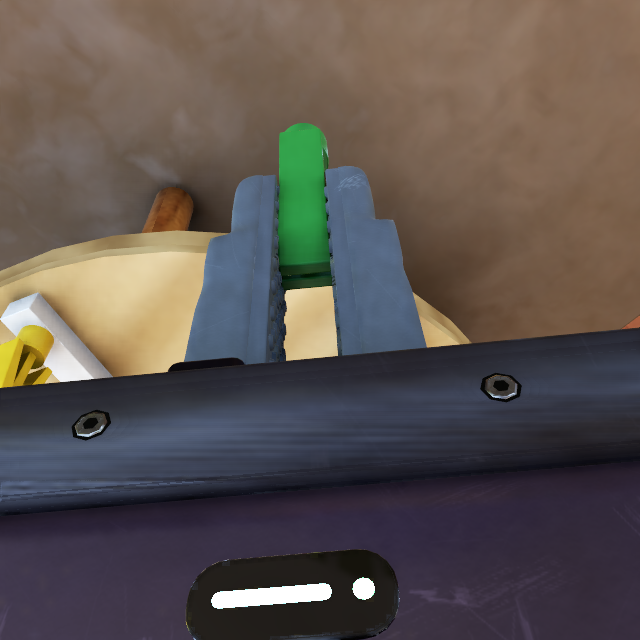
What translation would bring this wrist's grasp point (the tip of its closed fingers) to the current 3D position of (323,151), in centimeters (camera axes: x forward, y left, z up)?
(1.7, -0.5, 1.9)

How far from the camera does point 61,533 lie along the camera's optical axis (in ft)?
0.202

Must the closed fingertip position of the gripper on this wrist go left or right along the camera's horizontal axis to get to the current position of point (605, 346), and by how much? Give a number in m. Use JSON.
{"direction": "right", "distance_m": 0.040}

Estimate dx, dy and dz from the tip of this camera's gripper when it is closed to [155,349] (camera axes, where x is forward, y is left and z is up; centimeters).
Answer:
(13.0, 7.6, -4.5)

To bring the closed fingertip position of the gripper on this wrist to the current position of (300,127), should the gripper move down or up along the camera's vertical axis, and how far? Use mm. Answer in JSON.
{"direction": "up", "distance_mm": 28}

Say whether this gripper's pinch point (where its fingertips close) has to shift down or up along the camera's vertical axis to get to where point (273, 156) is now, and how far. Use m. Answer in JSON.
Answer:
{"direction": "up", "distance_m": 0.067}

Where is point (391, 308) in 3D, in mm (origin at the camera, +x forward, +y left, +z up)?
(106, -13, 2)

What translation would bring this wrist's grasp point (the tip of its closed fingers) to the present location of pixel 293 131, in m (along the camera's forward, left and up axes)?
(0.011, 0.004, 0.023)

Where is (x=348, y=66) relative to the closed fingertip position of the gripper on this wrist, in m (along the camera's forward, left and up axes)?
(0.166, -0.020, 0.108)

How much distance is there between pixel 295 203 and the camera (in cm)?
14.6

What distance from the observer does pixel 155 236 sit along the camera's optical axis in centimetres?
26.8

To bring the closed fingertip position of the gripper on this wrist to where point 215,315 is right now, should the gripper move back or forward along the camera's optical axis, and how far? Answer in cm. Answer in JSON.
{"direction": "back", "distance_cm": 5.2}

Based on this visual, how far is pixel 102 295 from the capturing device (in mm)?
270

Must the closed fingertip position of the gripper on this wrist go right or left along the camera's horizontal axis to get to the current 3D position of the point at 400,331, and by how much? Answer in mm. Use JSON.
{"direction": "right", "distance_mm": 18}

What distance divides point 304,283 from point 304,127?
0.069 m

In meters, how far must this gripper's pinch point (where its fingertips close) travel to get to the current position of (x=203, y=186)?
0.225

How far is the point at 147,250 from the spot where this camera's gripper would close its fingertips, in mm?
121

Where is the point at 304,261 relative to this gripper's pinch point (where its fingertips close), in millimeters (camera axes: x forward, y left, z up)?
(-28, -1, -18)
